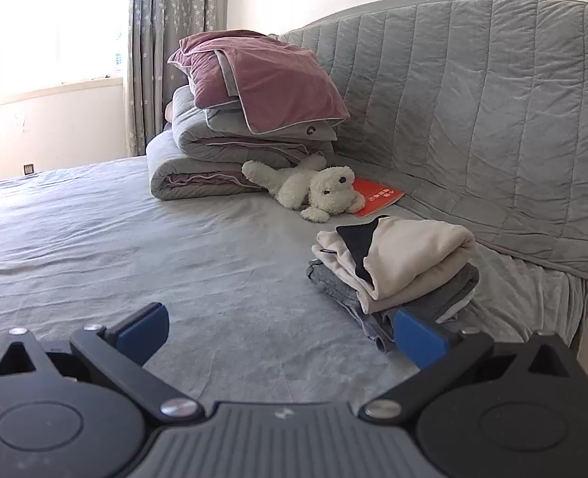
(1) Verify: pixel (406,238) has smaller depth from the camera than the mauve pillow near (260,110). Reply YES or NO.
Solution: YES
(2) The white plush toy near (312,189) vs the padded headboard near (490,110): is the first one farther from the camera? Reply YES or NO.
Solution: YES
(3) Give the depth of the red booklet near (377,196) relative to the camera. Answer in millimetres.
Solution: roughly 922 millimetres
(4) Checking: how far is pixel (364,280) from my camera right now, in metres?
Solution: roughly 0.442 metres
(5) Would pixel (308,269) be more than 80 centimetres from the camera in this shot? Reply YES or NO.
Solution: NO
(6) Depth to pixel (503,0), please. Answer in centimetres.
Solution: roughly 60.7 centimetres
